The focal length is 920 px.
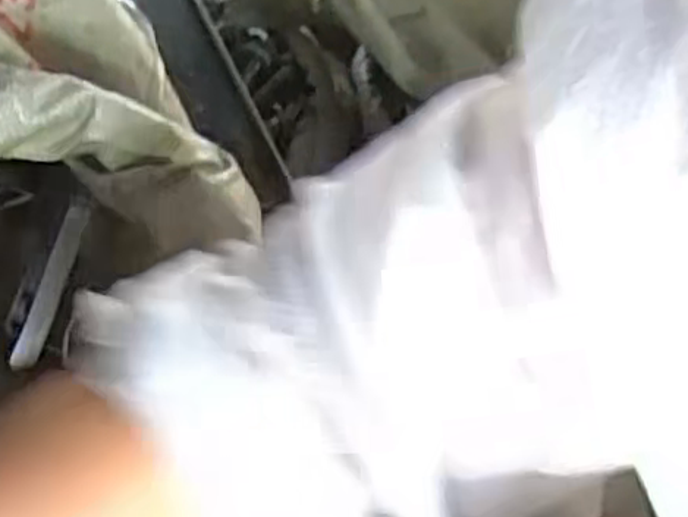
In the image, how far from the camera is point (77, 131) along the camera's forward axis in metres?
0.383

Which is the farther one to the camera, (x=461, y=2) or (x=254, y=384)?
(x=461, y=2)

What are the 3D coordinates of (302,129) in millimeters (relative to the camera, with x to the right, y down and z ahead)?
(-40, -125, 887)

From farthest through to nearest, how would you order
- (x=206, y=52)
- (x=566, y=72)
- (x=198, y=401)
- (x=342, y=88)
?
(x=342, y=88) > (x=206, y=52) > (x=198, y=401) > (x=566, y=72)

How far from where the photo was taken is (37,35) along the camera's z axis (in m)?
0.422

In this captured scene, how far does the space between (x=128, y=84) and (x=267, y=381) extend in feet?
0.737

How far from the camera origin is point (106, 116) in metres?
0.385

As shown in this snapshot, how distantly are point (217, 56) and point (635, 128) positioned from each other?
488mm

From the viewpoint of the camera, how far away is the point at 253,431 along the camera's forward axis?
0.272 metres

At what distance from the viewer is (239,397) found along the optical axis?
270 millimetres

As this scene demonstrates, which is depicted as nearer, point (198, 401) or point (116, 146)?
point (198, 401)

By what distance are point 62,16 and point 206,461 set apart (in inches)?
9.93

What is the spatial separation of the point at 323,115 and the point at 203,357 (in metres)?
0.677

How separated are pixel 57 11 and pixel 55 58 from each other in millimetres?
23

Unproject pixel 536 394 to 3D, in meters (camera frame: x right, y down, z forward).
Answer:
(0.051, 0.036, 0.259)

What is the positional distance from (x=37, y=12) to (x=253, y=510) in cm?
26.8

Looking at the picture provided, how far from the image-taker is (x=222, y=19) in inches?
39.36

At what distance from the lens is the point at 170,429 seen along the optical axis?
0.266 metres

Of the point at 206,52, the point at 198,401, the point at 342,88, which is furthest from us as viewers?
the point at 342,88

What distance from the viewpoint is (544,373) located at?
0.826ft

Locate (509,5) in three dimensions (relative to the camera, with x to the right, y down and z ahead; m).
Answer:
(0.155, -0.238, 0.865)

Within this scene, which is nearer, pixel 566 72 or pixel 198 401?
pixel 566 72

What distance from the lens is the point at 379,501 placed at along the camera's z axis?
0.295 meters
